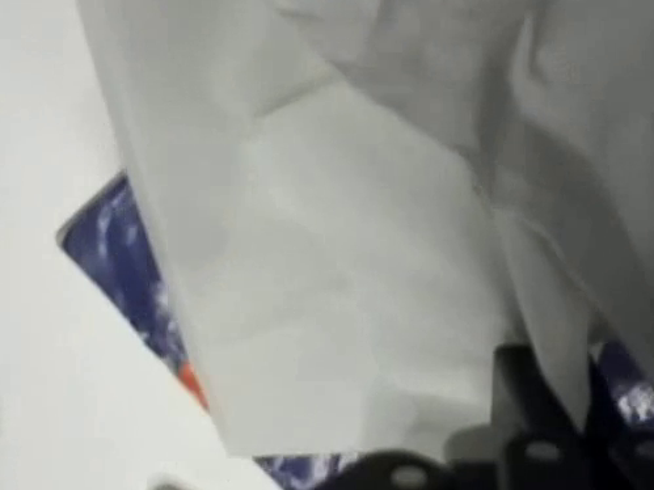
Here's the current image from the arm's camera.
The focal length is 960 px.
(1) What's the straight distance from the point at <576, 130> over to the crumpled white tissue at <437, 131>?
Solution: My estimate is 0.8 inches.
(2) Identify the one closer to the camera: the point at <3, 211> or the point at <576, 130>.
Solution: The point at <576, 130> sits closer.
(3) The point at <354, 38> is how far from the camera?
Solution: 6.1 inches.
(4) in the picture how much farther away the crumpled white tissue at <437, 131> is than the point at <640, 473>
Solution: by 1.3 inches
(5) What's the camera depth reading for the point at <135, 482>?
Solution: The camera is 10.5 inches from the point at <135, 482>.
(6) How far apart, point to point, are the point at <354, 38> and the point at <135, 482>?
Solution: Somewhere around 6.3 inches.
(7) what depth is the point at <410, 286> at
Solution: The point at <410, 286> sits about 6.3 inches away.
